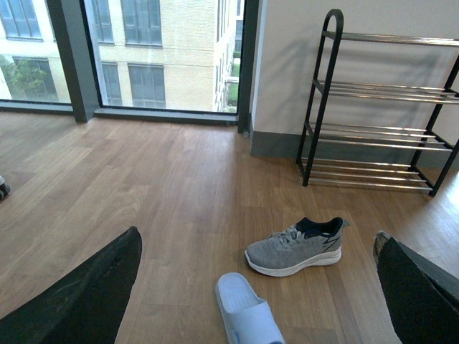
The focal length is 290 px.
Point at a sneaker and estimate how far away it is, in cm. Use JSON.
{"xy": [310, 244], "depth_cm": 67.7}
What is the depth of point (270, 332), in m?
0.48
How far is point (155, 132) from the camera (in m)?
1.49
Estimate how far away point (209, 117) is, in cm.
166.3
